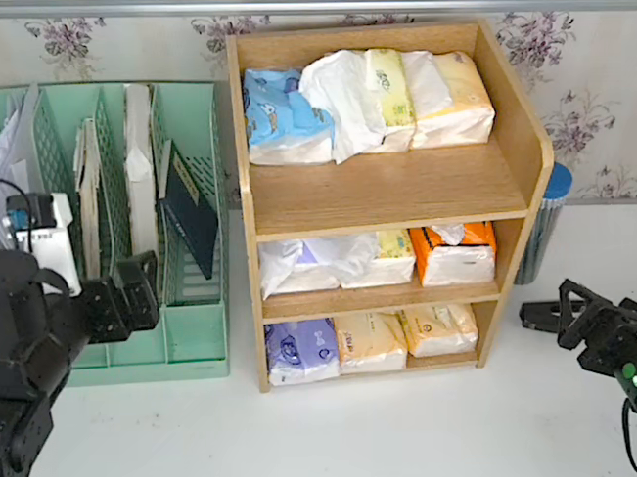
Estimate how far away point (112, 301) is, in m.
0.623
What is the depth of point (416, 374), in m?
1.022
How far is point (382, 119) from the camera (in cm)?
79.3
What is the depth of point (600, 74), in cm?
109.0
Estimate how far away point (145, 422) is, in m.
0.971
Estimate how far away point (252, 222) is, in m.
0.737
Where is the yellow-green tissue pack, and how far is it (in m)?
(367, 95), 0.817 m
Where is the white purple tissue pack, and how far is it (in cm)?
(288, 265), 84.7 cm
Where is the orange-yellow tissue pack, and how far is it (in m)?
(451, 103), 0.812 m
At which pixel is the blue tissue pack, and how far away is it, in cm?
(285, 128), 79.2 cm
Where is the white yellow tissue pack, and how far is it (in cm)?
(378, 257), 86.5 cm
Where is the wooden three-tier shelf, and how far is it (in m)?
(389, 179), 0.816 m
